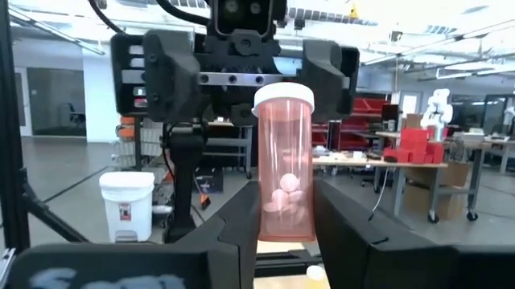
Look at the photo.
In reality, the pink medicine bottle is 2.1 centimeters wide.
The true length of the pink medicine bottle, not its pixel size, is 6.1 centimeters.
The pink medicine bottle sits 9.8 centimeters from the camera.
